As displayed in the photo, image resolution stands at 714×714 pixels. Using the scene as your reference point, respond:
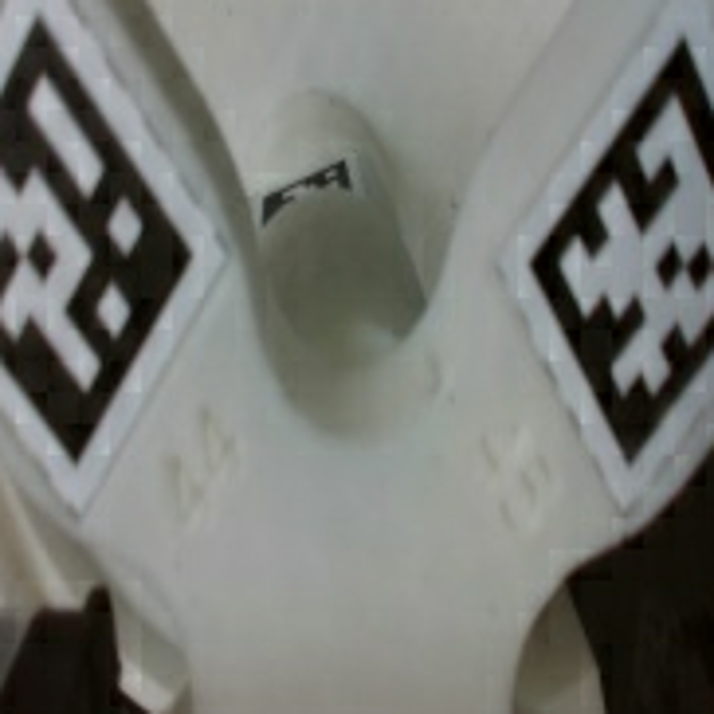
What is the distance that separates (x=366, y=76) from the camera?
17.0cm

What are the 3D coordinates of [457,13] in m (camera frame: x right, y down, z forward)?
(0.027, -0.053, 0.169)

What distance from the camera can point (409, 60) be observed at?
17.0 centimetres

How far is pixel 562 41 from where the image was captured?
0.066m

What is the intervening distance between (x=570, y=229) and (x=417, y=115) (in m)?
0.111

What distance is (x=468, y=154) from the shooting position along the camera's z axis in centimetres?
17.9

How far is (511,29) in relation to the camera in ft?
0.562

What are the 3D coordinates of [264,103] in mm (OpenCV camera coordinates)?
(-25, -39, 169)

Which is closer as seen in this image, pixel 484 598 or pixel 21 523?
pixel 484 598

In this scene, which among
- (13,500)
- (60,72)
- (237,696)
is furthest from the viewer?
(13,500)

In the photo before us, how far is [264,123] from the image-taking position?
170 millimetres

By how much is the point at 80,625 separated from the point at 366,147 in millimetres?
115

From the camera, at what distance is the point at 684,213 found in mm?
69

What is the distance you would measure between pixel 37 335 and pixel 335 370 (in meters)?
0.035

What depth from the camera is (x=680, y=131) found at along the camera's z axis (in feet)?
0.219

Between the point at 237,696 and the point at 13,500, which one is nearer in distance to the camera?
the point at 237,696

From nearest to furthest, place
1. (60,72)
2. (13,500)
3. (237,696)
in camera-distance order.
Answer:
1. (60,72)
2. (237,696)
3. (13,500)

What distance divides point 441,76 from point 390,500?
11.3 cm

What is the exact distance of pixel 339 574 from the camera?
7.7 centimetres

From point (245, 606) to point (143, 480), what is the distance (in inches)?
0.61

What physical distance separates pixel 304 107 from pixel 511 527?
109mm

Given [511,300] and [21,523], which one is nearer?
[511,300]

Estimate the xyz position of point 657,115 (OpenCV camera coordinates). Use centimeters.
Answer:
(3.2, -1.4, 6.6)
